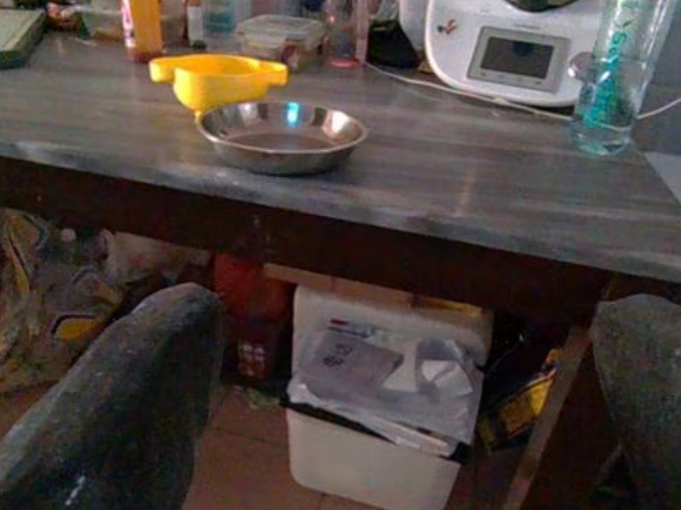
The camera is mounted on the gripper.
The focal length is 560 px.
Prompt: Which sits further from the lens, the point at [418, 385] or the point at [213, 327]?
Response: The point at [418, 385].

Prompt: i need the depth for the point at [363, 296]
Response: Around 1.05 m.

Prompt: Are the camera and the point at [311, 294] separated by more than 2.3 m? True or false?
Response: False.

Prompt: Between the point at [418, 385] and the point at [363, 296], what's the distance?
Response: Around 0.22 m.

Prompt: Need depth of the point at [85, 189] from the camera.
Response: Around 0.53 m.

